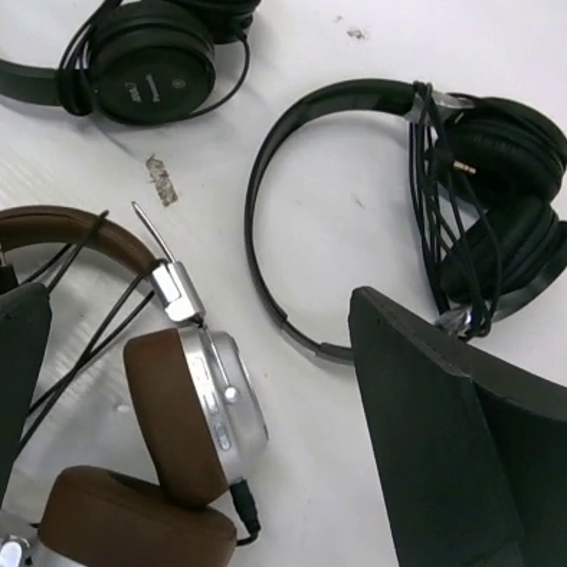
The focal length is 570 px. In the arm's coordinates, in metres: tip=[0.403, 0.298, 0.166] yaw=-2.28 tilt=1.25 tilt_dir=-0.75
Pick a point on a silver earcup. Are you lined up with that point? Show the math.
Silver earcup: at (238, 392)
Where the gripper would land if lowered straight down: (178, 348)
Offset right in the image ≈ 0.024 m
Offset up in the image ≈ -0.017 m
Image right, in the arm's axes = (cos(yaw), sin(yaw)) = (cos(-2.28), sin(-2.28)) = (-0.651, -0.759)
Image up, in the arm's axes = (-sin(yaw), cos(yaw)) = (0.759, -0.651)
Move = offset right · image right + offset up · image up = 0.024 · (-0.651, -0.759) + (-0.017) · (0.759, -0.651) = (-0.029, -0.007) m
Target = tip + move = (0.403, 0.298) + (-0.029, -0.007) = (0.374, 0.291) m
Distance to move = √((-0.029)² + (-0.007)²) = 0.030 m
Lined up (within 0.02 m)? 0.030 ≥ 0.02, so no
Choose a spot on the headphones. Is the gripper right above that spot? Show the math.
Headphones: at (176, 419)
Where the gripper would land if lowered straight down: (178, 348)
Offset right in the image ≈ 0.000 m
Offset up in the image ≈ -0.028 m
Image right, in the arm's axes = (cos(yaw), sin(yaw)) = (cos(-2.28), sin(-2.28)) = (-0.651, -0.759)
Image up, in the arm's axes = (-sin(yaw), cos(yaw)) = (0.759, -0.651)
Move = offset right · image right + offset up · image up = 0.000 · (-0.651, -0.759) + (-0.028) · (0.759, -0.651) = (-0.021, 0.018) m
Target = tip + move = (0.403, 0.298) + (-0.021, 0.018) = (0.382, 0.316) m
Distance to move = √((-0.021)² + 0.018²) = 0.028 m
Lined up (within 0.02 m)? 0.028 ≥ 0.02, so no
